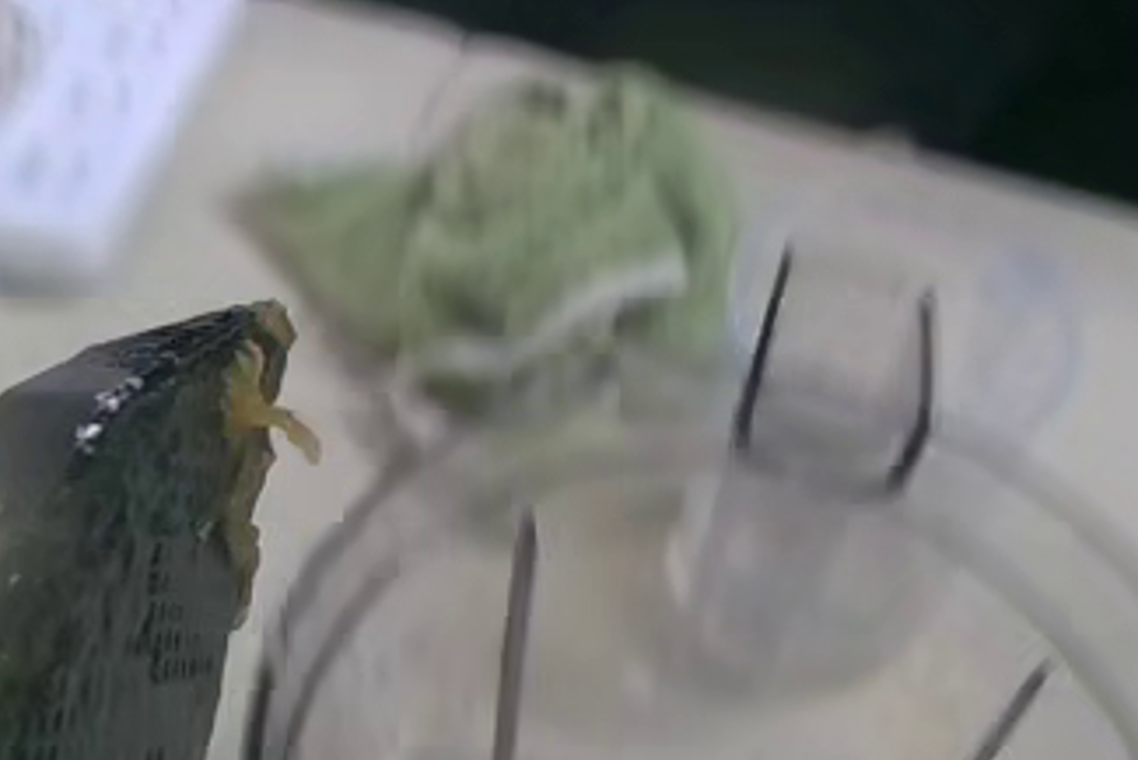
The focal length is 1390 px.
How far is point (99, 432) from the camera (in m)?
0.07
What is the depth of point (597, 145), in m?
0.49
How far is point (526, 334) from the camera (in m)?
0.42
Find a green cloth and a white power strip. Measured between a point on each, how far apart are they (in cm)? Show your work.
Green cloth: at (565, 225), depth ~ 44.7 cm
White power strip: at (57, 155), depth ~ 46.8 cm
Offset in the image plane ~ 17.5 cm
Depth offset = 46.8 - 44.7 = 2.1 cm
Straight-line distance = sqrt(offset in the image plane**2 + depth offset**2) = sqrt(17.5**2 + 2.1**2) = 17.6 cm
